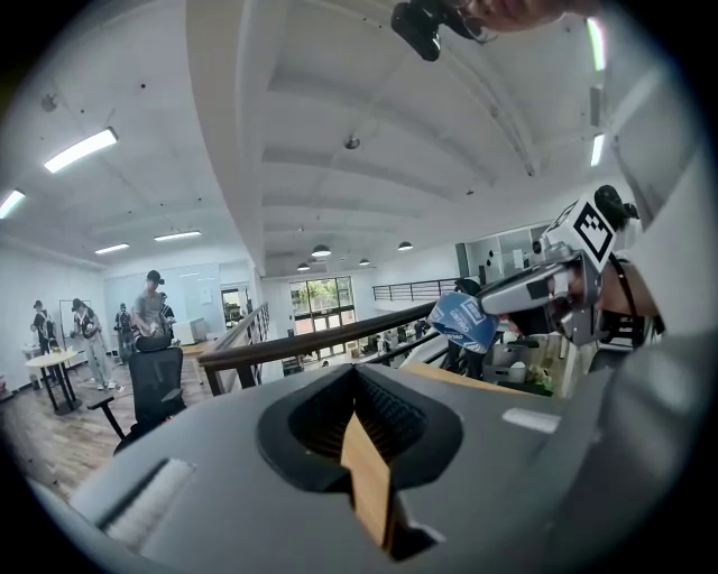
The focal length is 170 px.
Which one is closer up, the point at column 356, row 276 or the point at column 265, row 139?
Options: the point at column 265, row 139 | the point at column 356, row 276
=> the point at column 265, row 139
Estimate how far from the lens the point at column 232, row 200 is.
Options: 0.75 m | 1.35 m
=> 1.35 m
The point at column 233, row 190 and the point at column 461, row 160: which one is nearer to the camera?
Options: the point at column 233, row 190 | the point at column 461, row 160
=> the point at column 233, row 190
farther from camera: the point at column 349, row 285 or the point at column 340, row 177?
Options: the point at column 349, row 285 | the point at column 340, row 177
=> the point at column 349, row 285
